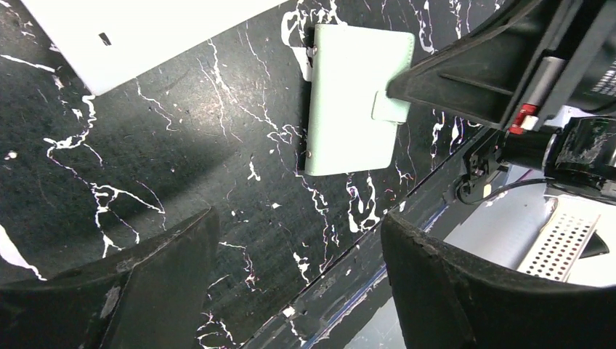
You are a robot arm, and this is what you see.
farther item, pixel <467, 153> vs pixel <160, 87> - Pixel <467, 153>.
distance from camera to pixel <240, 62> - 19.0 centimetres.
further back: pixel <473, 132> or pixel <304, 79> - Pixel <473, 132>.
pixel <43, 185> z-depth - 14.9 centimetres.
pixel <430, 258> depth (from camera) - 9.0 centimetres.
